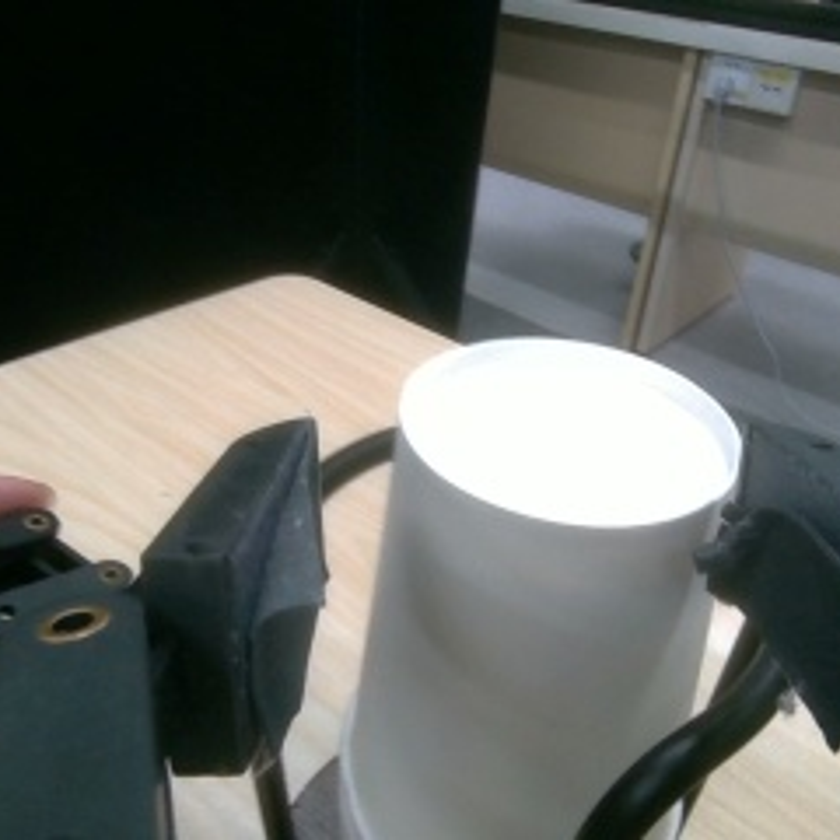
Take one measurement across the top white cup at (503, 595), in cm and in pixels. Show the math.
Real span ≈ 5.8 cm
Edge pixels: (380, 574), (708, 630)
Span in pixels = √((708 − 380)² + (630 − 574)²) = 333 px
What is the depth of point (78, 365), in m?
0.40
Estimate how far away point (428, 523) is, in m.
0.12
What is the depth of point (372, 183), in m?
1.25
